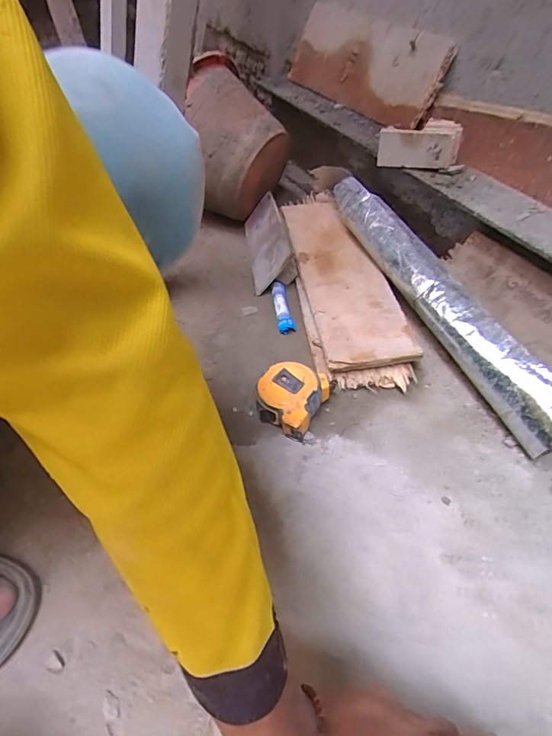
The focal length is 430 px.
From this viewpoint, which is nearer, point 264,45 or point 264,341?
point 264,341

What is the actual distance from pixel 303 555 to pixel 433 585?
121 mm

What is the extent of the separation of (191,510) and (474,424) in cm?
42.9

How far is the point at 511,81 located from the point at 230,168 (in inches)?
16.30

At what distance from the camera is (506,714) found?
337 mm

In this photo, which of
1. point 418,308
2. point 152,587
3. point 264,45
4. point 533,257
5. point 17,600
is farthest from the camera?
point 264,45

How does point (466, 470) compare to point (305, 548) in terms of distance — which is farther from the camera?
point (466, 470)

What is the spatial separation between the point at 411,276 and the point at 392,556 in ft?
1.16

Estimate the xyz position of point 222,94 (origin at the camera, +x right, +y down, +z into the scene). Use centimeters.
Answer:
(-8.3, -42.3, 66.8)

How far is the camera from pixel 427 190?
60.0cm

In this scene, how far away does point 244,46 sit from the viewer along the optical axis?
983mm

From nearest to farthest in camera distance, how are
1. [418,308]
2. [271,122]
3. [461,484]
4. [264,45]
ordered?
[461,484] < [418,308] < [271,122] < [264,45]

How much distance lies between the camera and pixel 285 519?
43.0 centimetres

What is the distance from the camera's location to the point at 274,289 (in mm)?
650

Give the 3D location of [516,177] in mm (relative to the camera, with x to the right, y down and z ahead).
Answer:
(317, -250, 567)

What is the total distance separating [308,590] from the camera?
0.39 m

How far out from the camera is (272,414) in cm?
49.6

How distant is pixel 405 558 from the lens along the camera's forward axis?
408 millimetres

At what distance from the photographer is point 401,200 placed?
677mm

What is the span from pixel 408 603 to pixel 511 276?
400mm

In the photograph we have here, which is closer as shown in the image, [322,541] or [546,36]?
[322,541]

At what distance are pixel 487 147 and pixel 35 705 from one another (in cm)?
79.5

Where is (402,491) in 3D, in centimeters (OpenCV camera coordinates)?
(13.4, 13.0, 45.4)
